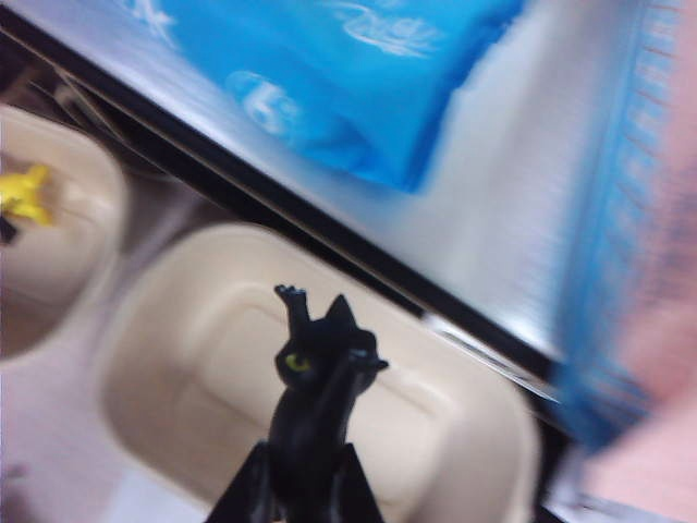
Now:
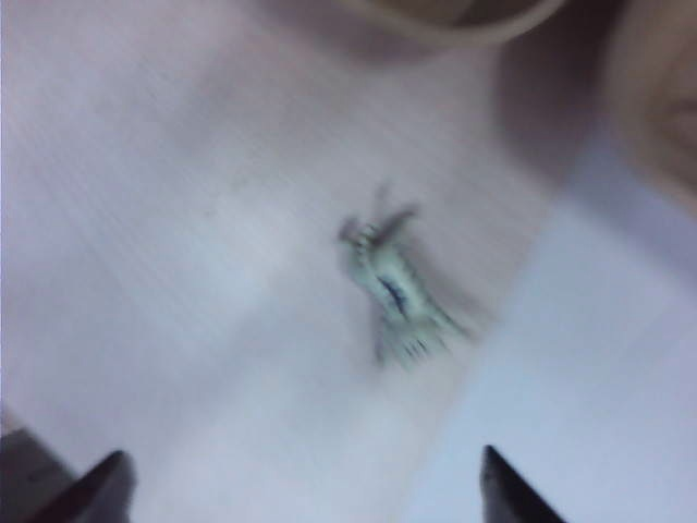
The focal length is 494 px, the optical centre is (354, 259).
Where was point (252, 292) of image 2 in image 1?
out of view
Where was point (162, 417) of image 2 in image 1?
out of view
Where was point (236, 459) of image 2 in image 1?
out of view
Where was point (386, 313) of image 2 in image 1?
out of view
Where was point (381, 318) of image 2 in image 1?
out of view
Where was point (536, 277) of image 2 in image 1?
[112, 505]
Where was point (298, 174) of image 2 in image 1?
out of view
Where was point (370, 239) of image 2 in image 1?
out of view
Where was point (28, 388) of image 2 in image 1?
out of view
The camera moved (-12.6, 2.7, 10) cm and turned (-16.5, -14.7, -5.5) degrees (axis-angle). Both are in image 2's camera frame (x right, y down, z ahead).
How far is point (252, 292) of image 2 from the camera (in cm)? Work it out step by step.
Same point in image 1: out of view, so can't triangulate
Depth ~ 20.9 cm
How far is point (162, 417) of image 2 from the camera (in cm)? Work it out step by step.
Same point in image 1: out of view, so can't triangulate
Depth ~ 21.8 cm
